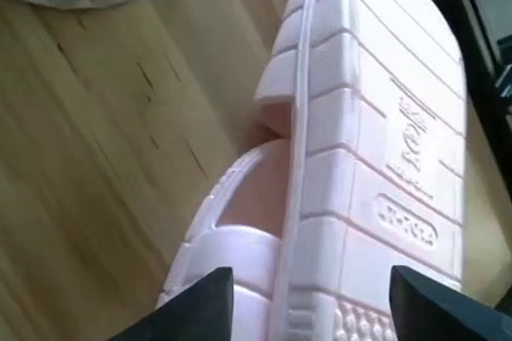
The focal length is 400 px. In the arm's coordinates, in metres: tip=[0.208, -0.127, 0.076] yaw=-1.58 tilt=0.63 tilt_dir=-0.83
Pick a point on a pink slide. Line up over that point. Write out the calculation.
Pink slide: pixel (363, 226)
Spot straight below the gripper: (270, 272)
Offset right in the image ~ 0.031 m
Offset up in the image ~ 0.016 m
Image right, in the arm's axes = (cos(yaw), sin(yaw)) = (cos(-1.58), sin(-1.58)) = (-0.009, -1.000)
Image up, in the arm's axes = (-sin(yaw), cos(yaw)) = (1.000, -0.009)
Move = offset right * image right + offset up * image up = 0.031 * (-0.009, -1.000) + 0.016 * (1.000, -0.009) = (0.016, -0.031) m
Target = tip + move = (0.208, -0.127) + (0.016, -0.031) = (0.224, -0.158) m
Distance to move = sqrt(0.016**2 + (-0.031)**2) = 0.035 m
Lined up before the move (within 0.02 m)? 0.035 >= 0.02, so no
